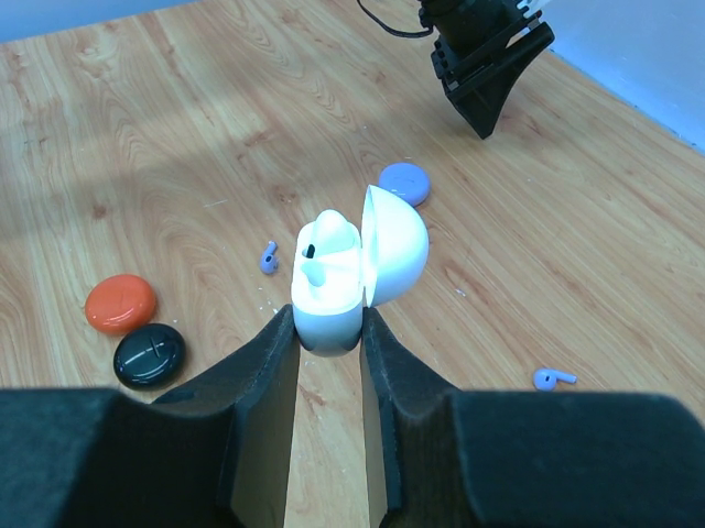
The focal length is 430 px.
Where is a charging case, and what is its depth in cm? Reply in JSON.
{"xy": [354, 272], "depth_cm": 12.4}
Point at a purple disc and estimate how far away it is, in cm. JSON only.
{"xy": [404, 180], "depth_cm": 40.2}
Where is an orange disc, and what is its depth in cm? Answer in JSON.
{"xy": [121, 305], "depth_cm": 31.6}
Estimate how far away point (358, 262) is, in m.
0.127
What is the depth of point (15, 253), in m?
0.362
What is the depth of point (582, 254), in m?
0.387
